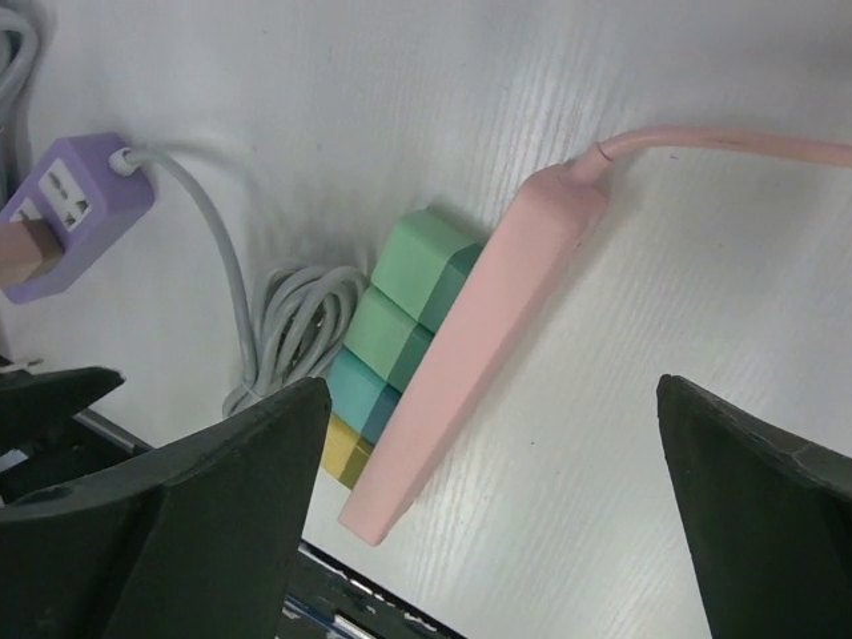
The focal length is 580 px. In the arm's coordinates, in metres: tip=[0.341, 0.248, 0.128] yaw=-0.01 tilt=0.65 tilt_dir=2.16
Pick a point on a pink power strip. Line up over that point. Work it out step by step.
Pink power strip: pixel (558, 205)
Going straight down, the gripper lands at: (598, 270)
Gap right in the image: about -0.007 m
Gap up in the image: about 0.034 m
Image right, in the arm's axes = (cos(yaw), sin(yaw)) = (cos(-0.01), sin(-0.01)) = (1.000, -0.010)
Image up, in the arm's axes = (-sin(yaw), cos(yaw)) = (0.010, 1.000)
Move = gap right * image right + gap up * image up = -0.007 * (1.000, -0.010) + 0.034 * (0.010, 1.000) = (-0.007, 0.034) m
Target = tip + move = (0.341, 0.248) + (-0.007, 0.034) = (0.334, 0.282) m
Distance to move = sqrt((-0.007)^2 + 0.034^2) = 0.035 m
Lined up before moving (within 0.02 m)? 0.035 >= 0.02, so no
